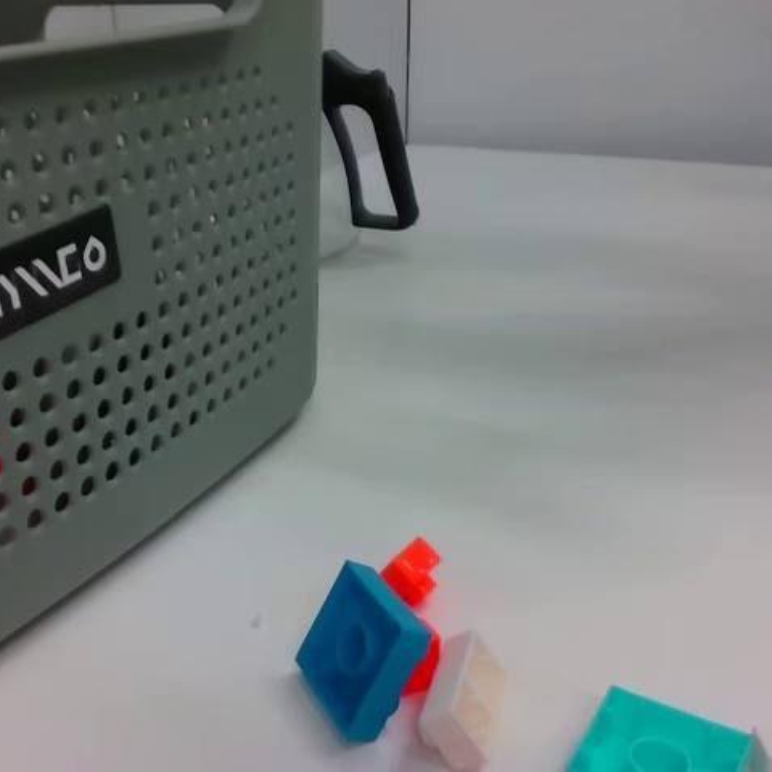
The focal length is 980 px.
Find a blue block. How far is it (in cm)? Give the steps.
Location: (362, 647)
Edge pixels: (328, 714), (393, 594)
Span in the image = √((393 − 328)² + (714 − 594)²) = 136 px
Real span ≈ 3.4 cm
Distance = focal length × real span ÷ span in the image = 980 × 3.4 ÷ 136 = 24.5 cm
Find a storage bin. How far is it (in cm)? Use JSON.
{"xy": [31, 322], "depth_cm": 25.1}
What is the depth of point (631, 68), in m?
0.849
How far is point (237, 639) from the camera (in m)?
0.280
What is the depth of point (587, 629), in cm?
27.6
